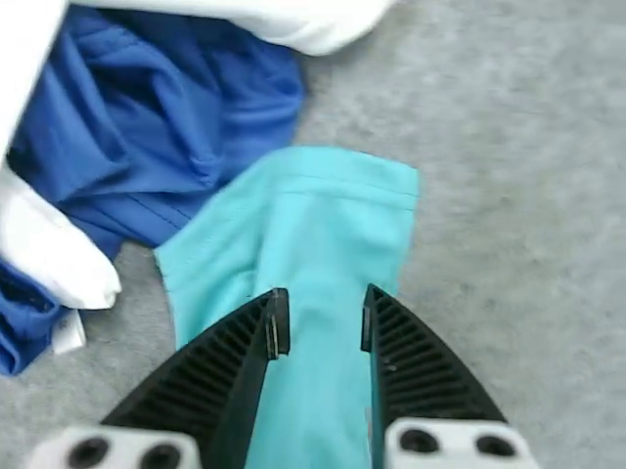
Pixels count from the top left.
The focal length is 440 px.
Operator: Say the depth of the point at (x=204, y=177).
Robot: 0.17 metres
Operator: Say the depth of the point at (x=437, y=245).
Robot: 0.22 metres
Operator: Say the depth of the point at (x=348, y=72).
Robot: 0.19 metres
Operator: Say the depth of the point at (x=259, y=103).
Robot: 0.18 metres
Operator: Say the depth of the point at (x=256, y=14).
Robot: 0.14 metres
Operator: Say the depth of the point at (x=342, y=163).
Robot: 0.19 metres
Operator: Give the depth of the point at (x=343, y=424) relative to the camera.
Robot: 0.22 metres
